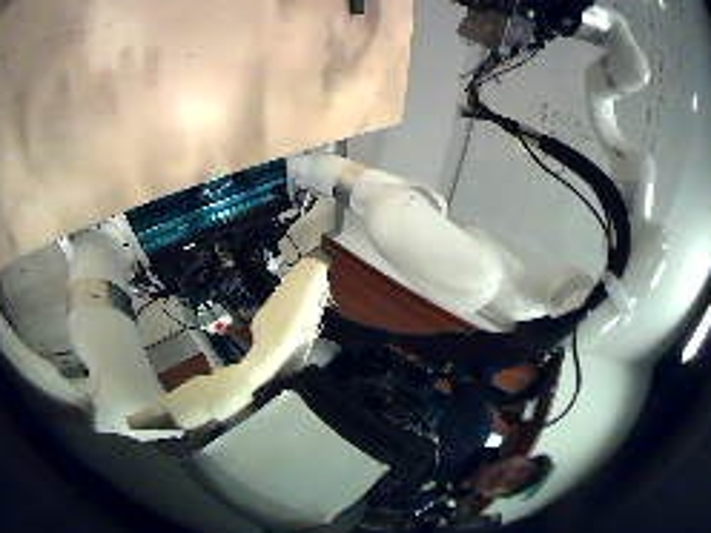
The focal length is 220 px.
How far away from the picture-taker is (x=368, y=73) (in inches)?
14.26

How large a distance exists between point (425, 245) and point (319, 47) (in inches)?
14.74

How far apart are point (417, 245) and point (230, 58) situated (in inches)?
13.78

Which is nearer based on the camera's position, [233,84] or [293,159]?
[233,84]

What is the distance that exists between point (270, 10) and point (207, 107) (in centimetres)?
17.8

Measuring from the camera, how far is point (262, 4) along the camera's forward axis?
0.125m

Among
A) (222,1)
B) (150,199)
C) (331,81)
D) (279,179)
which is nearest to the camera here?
(222,1)

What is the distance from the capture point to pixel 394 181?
335 mm

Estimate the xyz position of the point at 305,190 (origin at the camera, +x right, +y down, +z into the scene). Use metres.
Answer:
(-0.112, -0.161, 0.454)

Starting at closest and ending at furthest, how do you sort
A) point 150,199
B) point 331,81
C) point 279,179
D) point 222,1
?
point 222,1
point 150,199
point 331,81
point 279,179

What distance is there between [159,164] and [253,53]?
0.687ft

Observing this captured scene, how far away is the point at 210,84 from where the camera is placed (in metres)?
0.174

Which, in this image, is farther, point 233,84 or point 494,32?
point 233,84

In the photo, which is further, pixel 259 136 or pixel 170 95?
pixel 259 136

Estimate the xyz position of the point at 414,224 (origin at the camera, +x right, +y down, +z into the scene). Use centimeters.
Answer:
(7.3, -4.8, 26.8)

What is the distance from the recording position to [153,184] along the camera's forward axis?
0.209 metres

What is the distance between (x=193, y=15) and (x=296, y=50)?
17.8cm

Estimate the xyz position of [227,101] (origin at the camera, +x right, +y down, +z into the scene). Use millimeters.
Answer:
(-183, -208, 208)

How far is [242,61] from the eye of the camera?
0.582 ft

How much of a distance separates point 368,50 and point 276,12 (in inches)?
10.14

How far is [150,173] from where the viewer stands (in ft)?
0.642

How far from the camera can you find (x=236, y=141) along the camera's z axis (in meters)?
0.260

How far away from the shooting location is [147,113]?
143mm
